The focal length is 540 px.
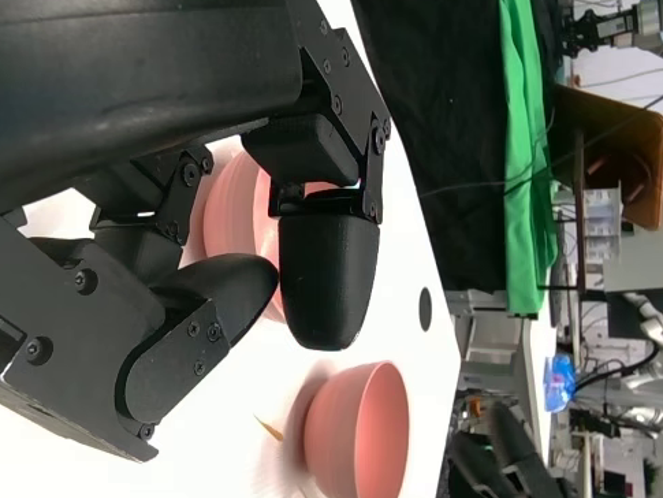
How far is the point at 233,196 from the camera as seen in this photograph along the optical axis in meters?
0.303

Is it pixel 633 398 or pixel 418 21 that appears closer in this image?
pixel 418 21

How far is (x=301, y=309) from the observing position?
0.143m

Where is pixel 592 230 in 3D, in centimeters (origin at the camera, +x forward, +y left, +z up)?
(107.7, -51.2, 3.7)

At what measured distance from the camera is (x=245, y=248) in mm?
296

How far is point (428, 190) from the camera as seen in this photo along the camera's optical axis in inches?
41.06

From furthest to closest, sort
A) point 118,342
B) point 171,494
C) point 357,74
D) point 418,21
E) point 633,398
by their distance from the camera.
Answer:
point 633,398, point 418,21, point 171,494, point 357,74, point 118,342

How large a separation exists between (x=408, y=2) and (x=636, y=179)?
2.070 feet

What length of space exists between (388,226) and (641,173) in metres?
0.716

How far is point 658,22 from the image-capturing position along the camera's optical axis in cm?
116.6

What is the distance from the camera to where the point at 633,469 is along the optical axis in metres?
3.233

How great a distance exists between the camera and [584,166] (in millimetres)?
1163

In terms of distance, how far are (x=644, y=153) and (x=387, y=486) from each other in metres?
0.916

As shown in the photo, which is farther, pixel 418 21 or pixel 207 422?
pixel 418 21

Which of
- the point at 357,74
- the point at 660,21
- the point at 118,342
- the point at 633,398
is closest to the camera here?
the point at 118,342

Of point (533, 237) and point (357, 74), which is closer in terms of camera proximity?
point (357, 74)

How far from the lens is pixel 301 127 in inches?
4.69

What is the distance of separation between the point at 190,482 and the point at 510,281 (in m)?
0.918

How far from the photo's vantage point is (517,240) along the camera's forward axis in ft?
3.482

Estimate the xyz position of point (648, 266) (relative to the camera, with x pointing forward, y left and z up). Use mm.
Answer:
(1465, -845, -45)

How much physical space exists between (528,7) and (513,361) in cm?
89.4

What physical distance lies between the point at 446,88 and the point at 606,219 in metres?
0.416

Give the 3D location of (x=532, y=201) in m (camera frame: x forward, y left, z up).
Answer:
(1.083, -0.397, 0.094)
